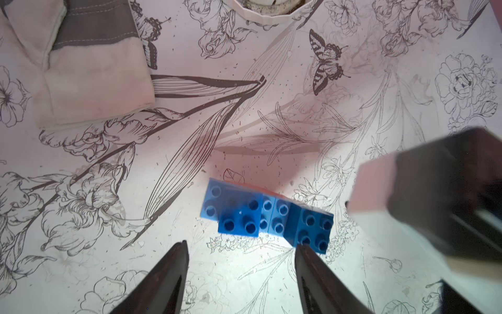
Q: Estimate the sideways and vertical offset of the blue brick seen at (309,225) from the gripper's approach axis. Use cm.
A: Go 5.5 centimetres right and 2.7 centimetres down.
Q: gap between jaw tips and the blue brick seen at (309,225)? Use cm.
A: Distance is 7.5 centimetres.
